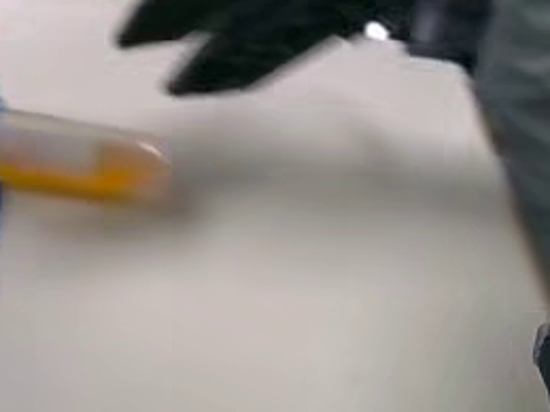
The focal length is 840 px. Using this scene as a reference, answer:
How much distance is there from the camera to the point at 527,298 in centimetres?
35.0

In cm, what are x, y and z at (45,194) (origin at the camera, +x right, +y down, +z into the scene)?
(-9.6, -0.5, 34.7)

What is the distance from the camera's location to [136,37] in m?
0.38

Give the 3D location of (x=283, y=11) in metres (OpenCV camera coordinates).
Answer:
(0.002, -0.073, 0.327)

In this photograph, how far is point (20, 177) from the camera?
347mm

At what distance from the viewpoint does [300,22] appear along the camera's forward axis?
12.96 inches

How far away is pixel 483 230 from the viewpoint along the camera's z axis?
39.7cm

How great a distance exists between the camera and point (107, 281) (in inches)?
11.90

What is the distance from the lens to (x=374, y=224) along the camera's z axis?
1.244 feet

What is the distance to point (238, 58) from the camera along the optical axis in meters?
0.33

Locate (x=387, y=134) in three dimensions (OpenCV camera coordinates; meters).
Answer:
(0.062, -0.039, 0.485)

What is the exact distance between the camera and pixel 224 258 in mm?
329
